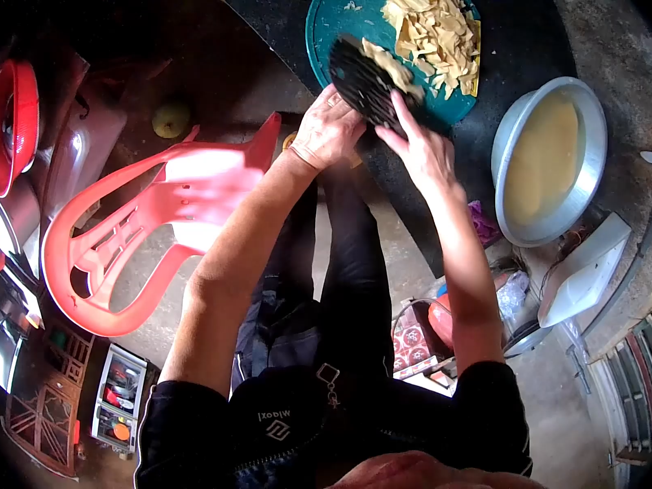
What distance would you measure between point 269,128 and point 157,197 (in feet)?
1.377

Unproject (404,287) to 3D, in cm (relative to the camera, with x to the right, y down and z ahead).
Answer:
(54.6, 30.0, 167.3)

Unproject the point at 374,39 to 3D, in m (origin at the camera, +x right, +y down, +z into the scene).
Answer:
(0.065, -0.281, 0.253)

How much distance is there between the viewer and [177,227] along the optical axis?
28.67 inches

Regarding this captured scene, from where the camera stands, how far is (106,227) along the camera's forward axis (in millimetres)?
457

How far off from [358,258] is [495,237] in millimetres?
338

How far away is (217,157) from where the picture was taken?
1.907ft

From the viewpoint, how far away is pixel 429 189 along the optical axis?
1.043 feet

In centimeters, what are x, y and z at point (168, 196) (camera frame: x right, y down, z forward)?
(-47.9, -14.5, 64.3)

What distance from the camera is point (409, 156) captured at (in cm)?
31.1

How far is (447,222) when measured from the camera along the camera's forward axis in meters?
0.318

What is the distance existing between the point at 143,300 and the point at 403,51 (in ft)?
2.650

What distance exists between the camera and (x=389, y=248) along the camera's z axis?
145.8 cm

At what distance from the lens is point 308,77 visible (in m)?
0.288

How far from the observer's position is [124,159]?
926 mm

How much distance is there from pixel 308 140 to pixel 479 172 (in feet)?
1.160

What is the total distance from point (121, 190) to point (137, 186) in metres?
0.149
